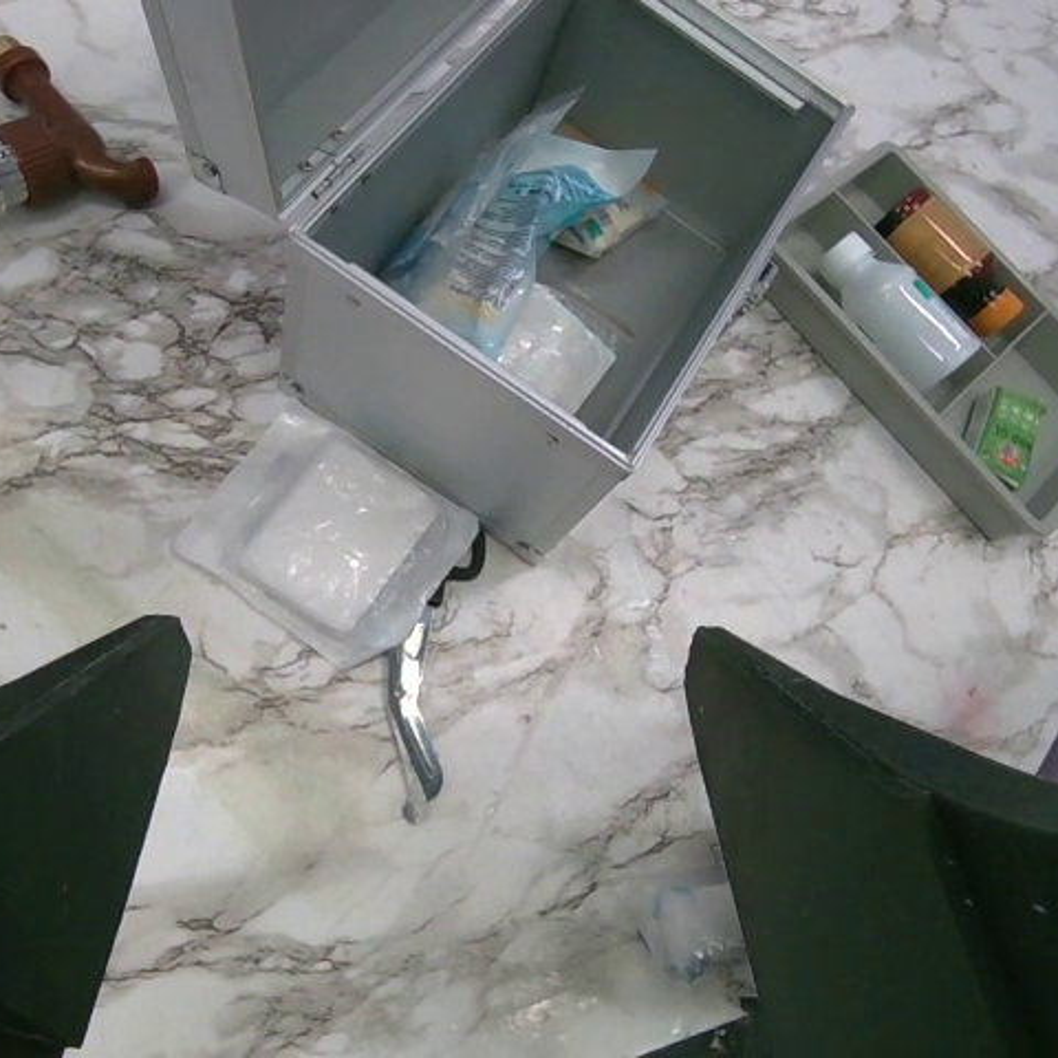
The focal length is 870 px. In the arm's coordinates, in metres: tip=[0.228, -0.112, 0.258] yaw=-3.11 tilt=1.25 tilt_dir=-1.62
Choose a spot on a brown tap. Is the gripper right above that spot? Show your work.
Brown tap: pixel (34, 159)
Spot straight below the gripper: (320, 785)
Offset right in the picture ≈ -0.153 m
Offset up in the picture ≈ 0.281 m
Picture right, in the arm's axes = (cos(yaw), sin(yaw)) = (cos(-3.11), sin(-3.11)) = (-1.000, -0.032)
Picture up, in the arm's axes = (-sin(yaw), cos(yaw)) = (0.032, -1.000)
Move = offset right × picture right + offset up × picture up = -0.153 × (-1.000, -0.032) + 0.281 × (0.032, -1.000) = (0.162, -0.276) m
Target = tip + move = (0.228, -0.112) + (0.162, -0.276) = (0.390, -0.388) m
Distance to move = √(0.162² + (-0.276)²) = 0.320 m
Lined up (within 0.02 m)? 0.320 ≥ 0.02, so no
